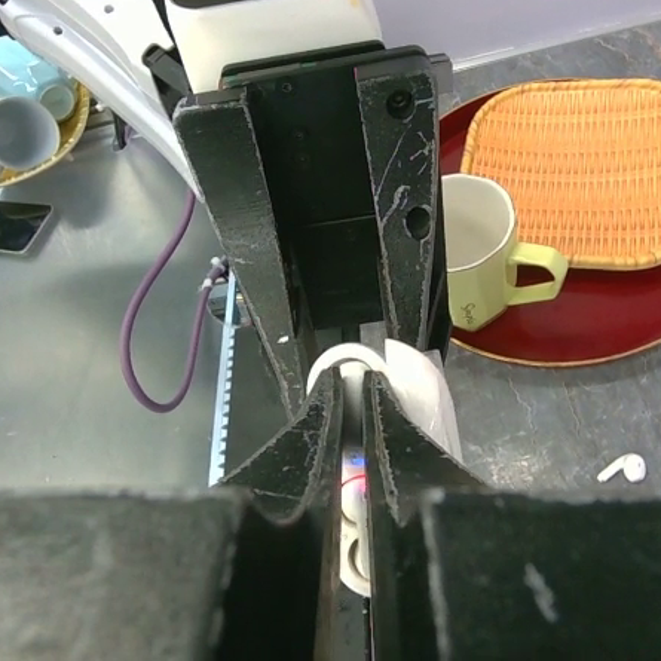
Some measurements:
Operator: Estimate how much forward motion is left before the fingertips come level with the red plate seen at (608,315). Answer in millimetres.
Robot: 205 mm.
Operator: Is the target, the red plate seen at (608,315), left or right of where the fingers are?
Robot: Right.
